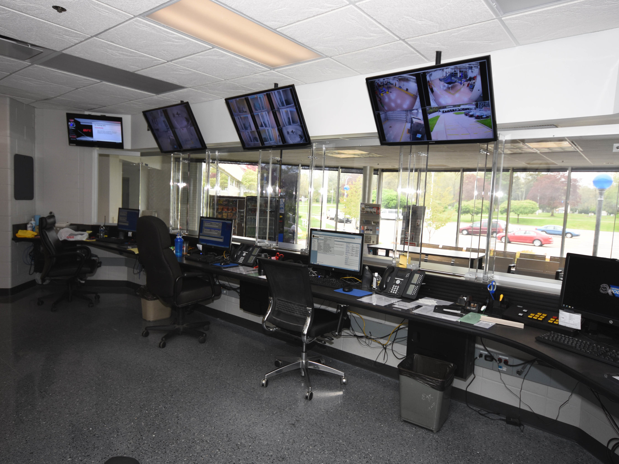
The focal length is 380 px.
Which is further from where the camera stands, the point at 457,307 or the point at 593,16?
the point at 457,307

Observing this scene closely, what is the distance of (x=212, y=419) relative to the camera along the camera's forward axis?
2.62 meters

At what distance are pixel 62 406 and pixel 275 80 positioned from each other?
325 centimetres

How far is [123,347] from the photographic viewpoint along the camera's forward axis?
3777mm

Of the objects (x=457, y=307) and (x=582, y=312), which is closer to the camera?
(x=582, y=312)

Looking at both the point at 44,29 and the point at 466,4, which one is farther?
the point at 44,29

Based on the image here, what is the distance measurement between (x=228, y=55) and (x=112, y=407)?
111 inches

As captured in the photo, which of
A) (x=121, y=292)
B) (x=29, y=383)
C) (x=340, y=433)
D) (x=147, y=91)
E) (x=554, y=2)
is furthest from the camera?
(x=121, y=292)

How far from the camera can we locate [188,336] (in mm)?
4160

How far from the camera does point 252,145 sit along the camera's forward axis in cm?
450

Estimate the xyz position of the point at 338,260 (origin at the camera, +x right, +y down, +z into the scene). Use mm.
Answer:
(271, 271, 3592)

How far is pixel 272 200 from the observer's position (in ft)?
15.4

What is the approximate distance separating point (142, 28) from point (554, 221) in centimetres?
383

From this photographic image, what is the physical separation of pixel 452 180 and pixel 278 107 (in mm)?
3300

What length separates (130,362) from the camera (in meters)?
3.44

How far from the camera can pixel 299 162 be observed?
4426 mm

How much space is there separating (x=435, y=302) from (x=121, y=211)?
492 cm

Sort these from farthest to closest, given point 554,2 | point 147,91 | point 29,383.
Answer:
point 147,91
point 29,383
point 554,2

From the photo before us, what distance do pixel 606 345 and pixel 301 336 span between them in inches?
76.7

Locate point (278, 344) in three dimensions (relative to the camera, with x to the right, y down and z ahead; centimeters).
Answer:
(-33, 119, 408)

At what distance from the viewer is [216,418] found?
8.66ft

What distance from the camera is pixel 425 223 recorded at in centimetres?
369

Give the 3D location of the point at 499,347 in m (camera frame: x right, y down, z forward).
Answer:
(1.43, 0.86, 2.88)
